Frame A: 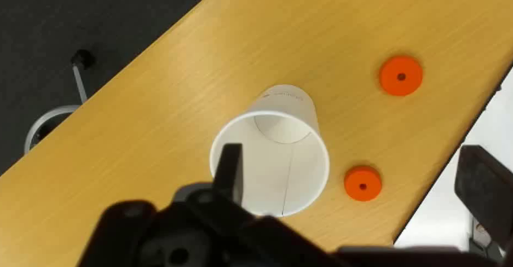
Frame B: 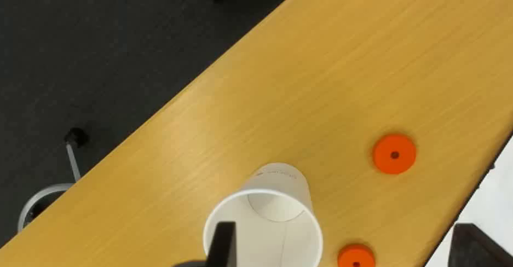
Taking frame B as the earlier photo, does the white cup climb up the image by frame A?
yes
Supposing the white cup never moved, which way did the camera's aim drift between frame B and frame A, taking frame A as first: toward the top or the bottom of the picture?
the top
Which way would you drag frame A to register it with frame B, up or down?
down
